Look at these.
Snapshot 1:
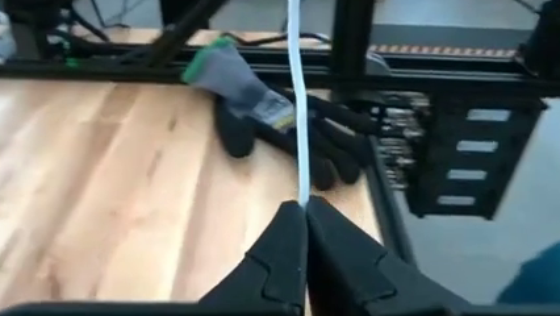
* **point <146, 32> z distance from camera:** 23.9 inches
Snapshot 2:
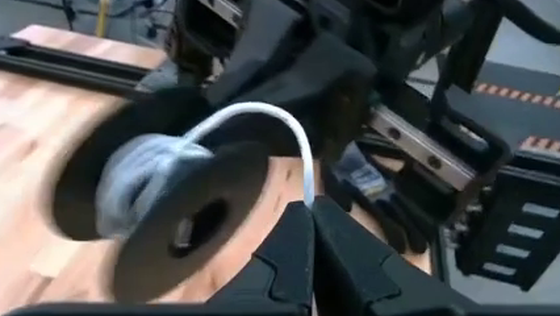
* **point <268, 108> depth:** 6.8 inches
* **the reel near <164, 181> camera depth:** 4.7 inches
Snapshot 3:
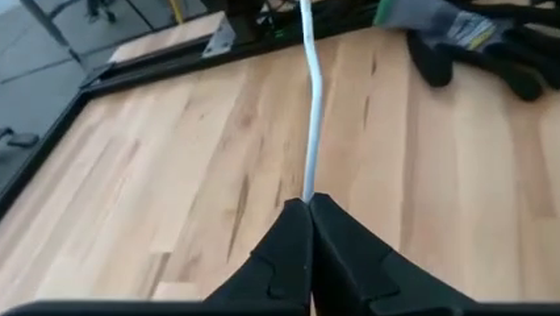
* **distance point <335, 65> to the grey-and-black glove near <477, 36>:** 6.2 inches
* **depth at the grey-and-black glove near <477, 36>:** 16.6 inches
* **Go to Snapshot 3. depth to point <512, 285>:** 10.8 inches
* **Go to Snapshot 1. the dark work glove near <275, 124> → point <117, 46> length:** 9.9 inches
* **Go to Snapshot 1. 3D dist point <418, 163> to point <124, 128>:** 14.2 inches
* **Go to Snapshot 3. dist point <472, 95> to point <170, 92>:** 17.1 inches
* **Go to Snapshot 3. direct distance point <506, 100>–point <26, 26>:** 216.0 inches
